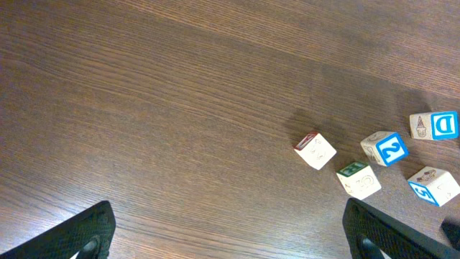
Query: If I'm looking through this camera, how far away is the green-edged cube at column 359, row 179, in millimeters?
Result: 264 millimeters
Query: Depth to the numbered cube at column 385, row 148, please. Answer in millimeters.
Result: 263 millimeters
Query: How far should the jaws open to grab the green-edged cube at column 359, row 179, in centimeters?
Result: 3.8 centimeters
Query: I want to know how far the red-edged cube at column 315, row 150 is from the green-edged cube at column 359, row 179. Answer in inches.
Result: 2.4 inches
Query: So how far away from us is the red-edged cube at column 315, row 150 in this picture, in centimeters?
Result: 26.3 centimeters
